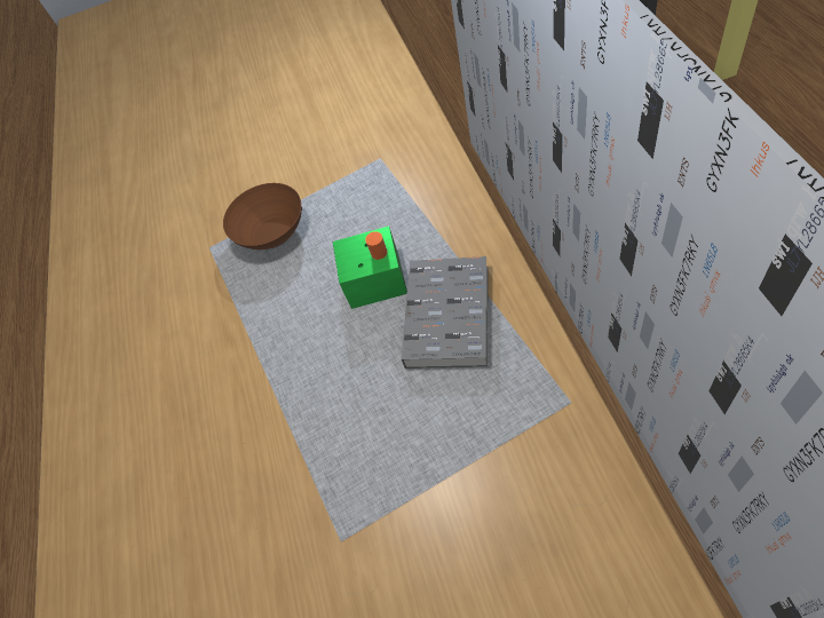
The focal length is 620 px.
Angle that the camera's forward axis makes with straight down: 34 deg
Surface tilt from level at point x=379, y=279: 89 deg
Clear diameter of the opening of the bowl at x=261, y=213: 13.2 centimetres
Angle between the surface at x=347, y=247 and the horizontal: 0 deg
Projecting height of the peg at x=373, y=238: 3.3 centimetres
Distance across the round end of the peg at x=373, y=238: 2.5 centimetres
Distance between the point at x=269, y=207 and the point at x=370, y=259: 26.7 centimetres
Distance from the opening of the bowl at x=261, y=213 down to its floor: 5.0 centimetres
